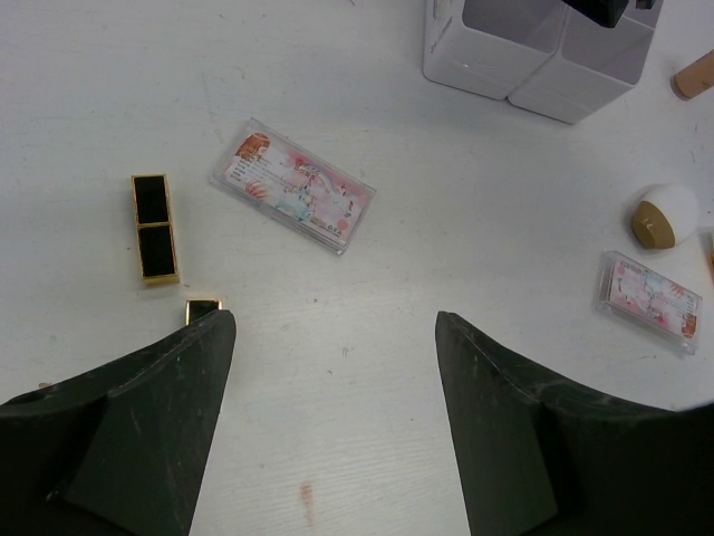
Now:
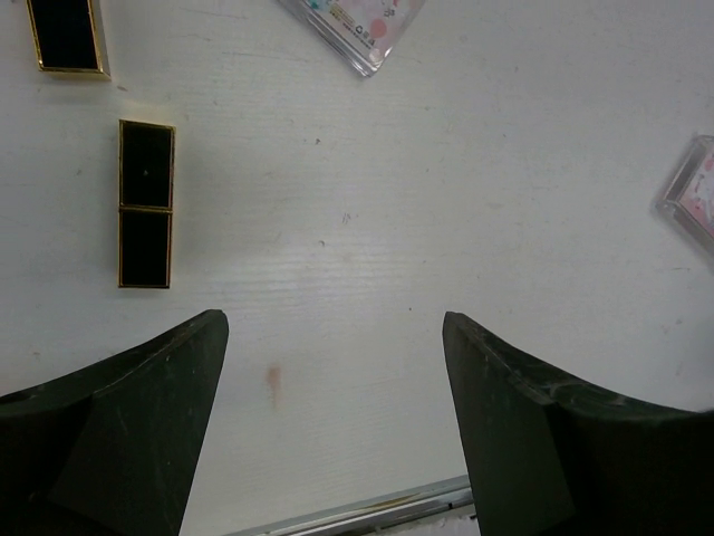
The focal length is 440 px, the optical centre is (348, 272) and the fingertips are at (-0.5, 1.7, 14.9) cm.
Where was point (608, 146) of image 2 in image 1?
[535, 271]
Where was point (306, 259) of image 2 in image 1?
[319, 387]
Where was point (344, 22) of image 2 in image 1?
[320, 225]
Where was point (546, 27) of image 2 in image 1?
[457, 205]
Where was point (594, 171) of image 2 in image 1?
[530, 290]
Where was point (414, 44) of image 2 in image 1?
[369, 230]
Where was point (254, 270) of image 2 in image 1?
[281, 399]
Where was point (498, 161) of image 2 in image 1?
[450, 294]
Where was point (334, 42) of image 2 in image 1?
[316, 237]
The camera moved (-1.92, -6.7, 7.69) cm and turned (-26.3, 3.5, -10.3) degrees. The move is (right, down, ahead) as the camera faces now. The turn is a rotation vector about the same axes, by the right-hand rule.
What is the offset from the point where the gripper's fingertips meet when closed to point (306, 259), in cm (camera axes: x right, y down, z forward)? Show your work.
Same point in image 1: (319, 387)
Lens distortion: small
With the camera's turn undone = (319, 387) rotated by (26.3, -3.5, 10.3) degrees = (290, 173)
Shift in y = 173 − 259 = -86 px
Pixels from centre = 173 − 272 = -99 px
Depth = (focal length × move down − pixels from centre × move ahead) ÷ shift = (440 × (-6.7) − (-99) × 7.69) ÷ (-86) = (-2948 − (-761.31)) ÷ (-86) = -2186.69 ÷ (-86) = 25.4 cm
Right of the camera = (x − centre x) × depth ÷ focal length = (306 − 348) × 25.4 ÷ 440 = -2.4 cm
Down from the camera = (y − centre y) × depth ÷ focal length = (259 − 272) × 25.4 ÷ 440 = -0.8 cm
From the fingertips = (right, down, depth) − fingertips = (-2.4, -0.8, 25.4) − (-0.5, 1.7, 14.9) = (-1.9, -2.5, 10.5) cm
Between the fingers? no
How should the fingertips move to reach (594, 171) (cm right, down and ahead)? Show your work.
Same point in image 1: (530, 290)
Lens distortion: small
With the camera's turn undone = (530, 290) rotated by (26.3, -3.5, 10.3) degrees = (524, 113)
Shift in x = 524 − 594 = -70 px
Pixels from centre = 524 − 348 = 176 px
Depth = (focal length × move right − pixels from centre × move ahead) ÷ shift = (440 × (-1.92) − 176 × 7.69) ÷ (-70) = (-844.8 − 1353.44) ÷ (-70) = -2198.24 ÷ (-70) = 31.4 cm
Right of the camera ≈ 17.7 cm
Down from the camera ≈ -7.3 cm
From the fingertips = (right, down, depth) − fingertips = (17.7, -7.3, 31.4) − (-0.5, 1.7, 14.9) = (18.2, -9.0, 16.5) cm
Between the fingers? no
